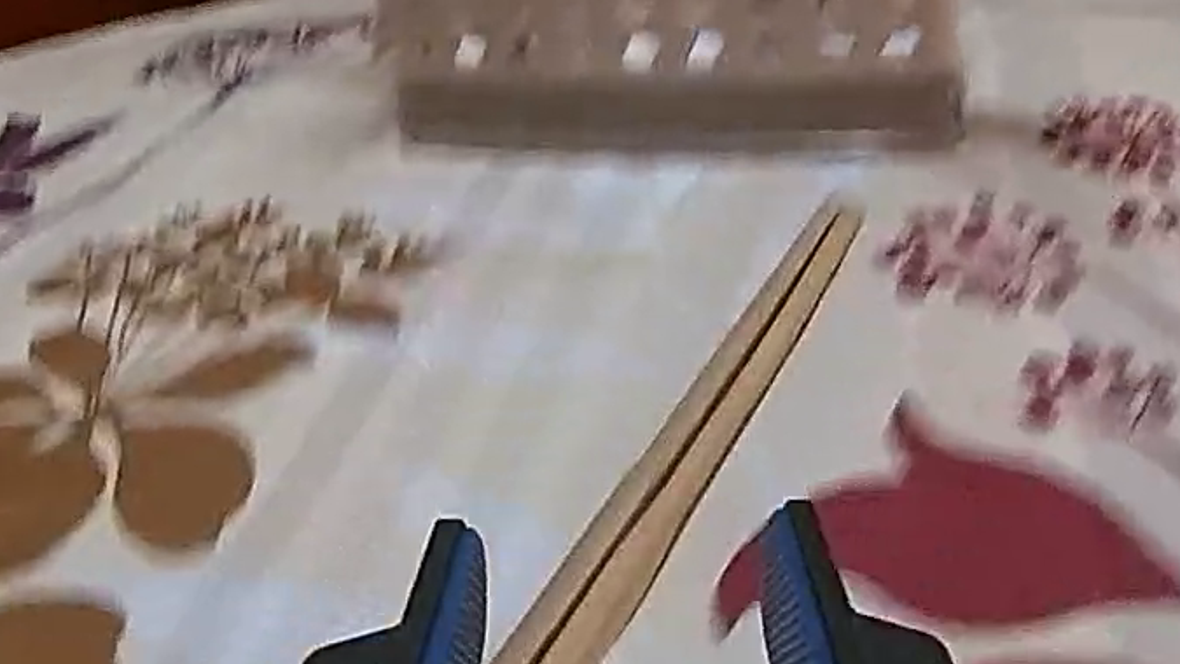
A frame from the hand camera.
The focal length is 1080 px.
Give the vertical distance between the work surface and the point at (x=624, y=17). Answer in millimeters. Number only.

44

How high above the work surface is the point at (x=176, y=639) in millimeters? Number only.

0

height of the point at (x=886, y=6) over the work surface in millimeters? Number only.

45

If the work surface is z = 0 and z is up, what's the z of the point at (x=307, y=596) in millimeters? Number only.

0

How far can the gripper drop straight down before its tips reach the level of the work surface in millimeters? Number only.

41

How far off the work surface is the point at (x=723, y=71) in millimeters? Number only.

26

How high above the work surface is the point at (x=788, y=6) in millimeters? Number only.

46

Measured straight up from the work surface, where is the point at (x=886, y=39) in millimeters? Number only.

35

